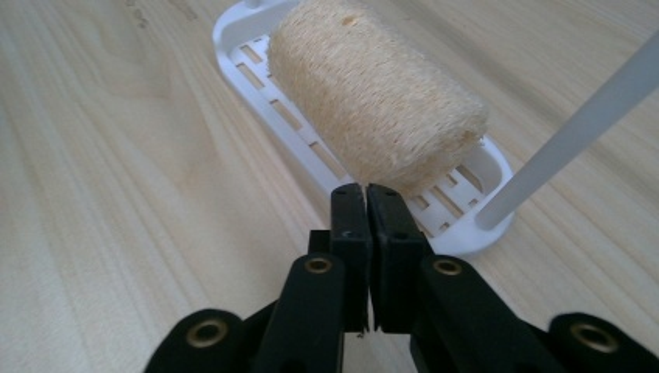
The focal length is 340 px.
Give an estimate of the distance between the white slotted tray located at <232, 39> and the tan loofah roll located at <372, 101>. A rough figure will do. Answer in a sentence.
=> It's about 4 inches.
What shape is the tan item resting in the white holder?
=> Roughly a cylinder
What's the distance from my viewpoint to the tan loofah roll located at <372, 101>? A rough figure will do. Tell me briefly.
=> About 4 inches from the camera.
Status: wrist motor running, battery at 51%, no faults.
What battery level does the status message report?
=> 51%
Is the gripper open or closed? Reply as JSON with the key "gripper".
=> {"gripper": "closed"}
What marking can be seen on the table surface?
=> The table has a light wood grain pattern.
